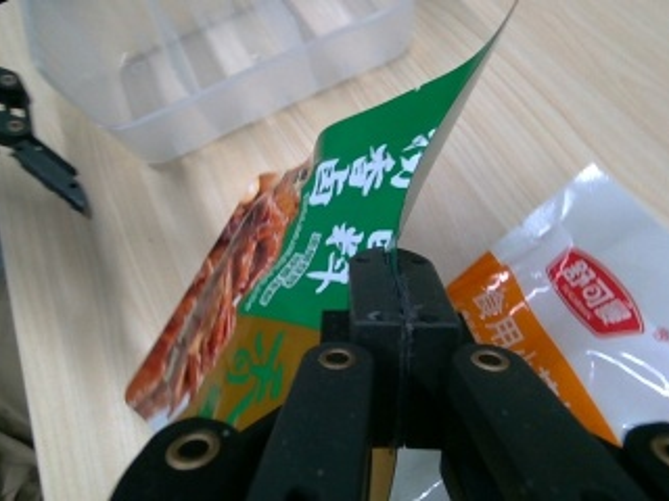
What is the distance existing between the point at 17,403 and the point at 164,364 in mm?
199

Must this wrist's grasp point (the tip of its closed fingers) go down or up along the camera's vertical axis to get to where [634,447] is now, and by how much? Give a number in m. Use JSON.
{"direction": "down", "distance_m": 0.017}

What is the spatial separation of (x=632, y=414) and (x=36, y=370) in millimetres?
304

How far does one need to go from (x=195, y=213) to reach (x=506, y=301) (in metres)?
0.203

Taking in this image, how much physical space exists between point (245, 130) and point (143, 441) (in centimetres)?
21.0

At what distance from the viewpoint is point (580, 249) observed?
196 millimetres

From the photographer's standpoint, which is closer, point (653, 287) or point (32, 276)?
point (653, 287)

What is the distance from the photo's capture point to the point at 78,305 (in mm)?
285

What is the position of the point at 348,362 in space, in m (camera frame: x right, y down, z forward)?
(0.002, 0.017, 0.069)

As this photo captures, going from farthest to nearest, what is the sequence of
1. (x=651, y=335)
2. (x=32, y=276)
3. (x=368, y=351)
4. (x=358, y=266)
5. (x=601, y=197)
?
(x=32, y=276), (x=601, y=197), (x=651, y=335), (x=358, y=266), (x=368, y=351)

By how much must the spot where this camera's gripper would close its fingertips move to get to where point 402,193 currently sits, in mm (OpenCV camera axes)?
(10, -24, 22)

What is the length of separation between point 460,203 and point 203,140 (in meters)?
0.179

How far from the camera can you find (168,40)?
0.376 metres

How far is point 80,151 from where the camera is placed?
342 millimetres

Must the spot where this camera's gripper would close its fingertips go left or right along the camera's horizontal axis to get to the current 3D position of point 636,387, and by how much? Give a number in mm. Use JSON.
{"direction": "right", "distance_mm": 99}

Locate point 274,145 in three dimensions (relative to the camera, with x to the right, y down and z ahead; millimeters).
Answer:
(-41, -73, 317)

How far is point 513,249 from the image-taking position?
0.670 feet

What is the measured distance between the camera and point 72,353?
0.272 metres

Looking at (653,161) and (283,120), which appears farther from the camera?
(283,120)

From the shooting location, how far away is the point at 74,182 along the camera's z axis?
216mm

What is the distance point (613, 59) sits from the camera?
30.3cm

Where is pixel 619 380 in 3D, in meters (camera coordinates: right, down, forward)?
(0.105, 0.048, 0.165)

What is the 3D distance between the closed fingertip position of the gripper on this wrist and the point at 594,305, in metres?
0.120

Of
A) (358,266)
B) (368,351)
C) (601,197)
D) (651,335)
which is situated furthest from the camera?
(601,197)

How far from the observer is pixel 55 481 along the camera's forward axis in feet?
0.790

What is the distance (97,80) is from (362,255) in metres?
0.316

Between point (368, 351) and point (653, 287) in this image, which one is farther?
point (653, 287)
